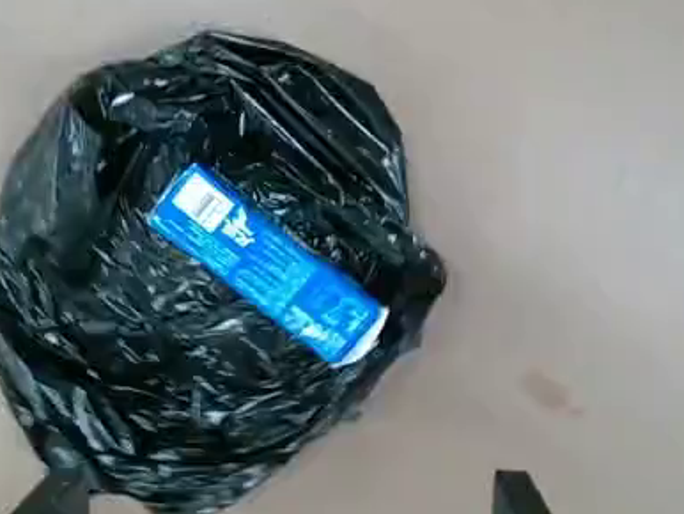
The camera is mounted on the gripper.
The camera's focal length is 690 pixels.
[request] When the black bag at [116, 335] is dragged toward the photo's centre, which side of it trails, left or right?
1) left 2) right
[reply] 1) left
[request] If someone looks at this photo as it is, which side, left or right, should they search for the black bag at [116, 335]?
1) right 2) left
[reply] 2) left
